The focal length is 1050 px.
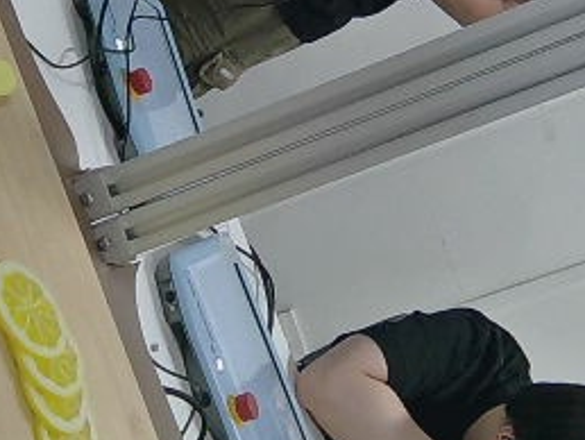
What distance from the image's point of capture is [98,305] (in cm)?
65.8

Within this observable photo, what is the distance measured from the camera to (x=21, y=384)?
540 millimetres

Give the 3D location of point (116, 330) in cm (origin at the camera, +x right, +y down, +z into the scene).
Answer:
(-11.2, 7.0, 67.0)

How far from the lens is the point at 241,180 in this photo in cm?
68.9

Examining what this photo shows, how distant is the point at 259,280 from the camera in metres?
1.420

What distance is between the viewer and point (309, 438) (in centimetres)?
127.7

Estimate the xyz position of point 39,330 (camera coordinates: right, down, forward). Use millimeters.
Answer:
(-135, 58, 560)

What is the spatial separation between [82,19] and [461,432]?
0.764 meters

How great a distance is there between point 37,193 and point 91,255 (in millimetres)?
78

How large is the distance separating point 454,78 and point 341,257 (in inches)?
80.35

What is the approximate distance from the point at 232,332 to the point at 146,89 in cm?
28.3

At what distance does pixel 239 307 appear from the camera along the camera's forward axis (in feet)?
3.978

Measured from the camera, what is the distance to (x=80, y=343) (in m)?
0.617

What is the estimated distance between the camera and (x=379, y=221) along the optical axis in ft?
8.705

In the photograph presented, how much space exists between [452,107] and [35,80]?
0.283 metres

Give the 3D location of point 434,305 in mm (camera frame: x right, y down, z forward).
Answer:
(358, 214, 2664)

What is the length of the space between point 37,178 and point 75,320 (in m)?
0.091

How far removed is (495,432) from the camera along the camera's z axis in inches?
55.80
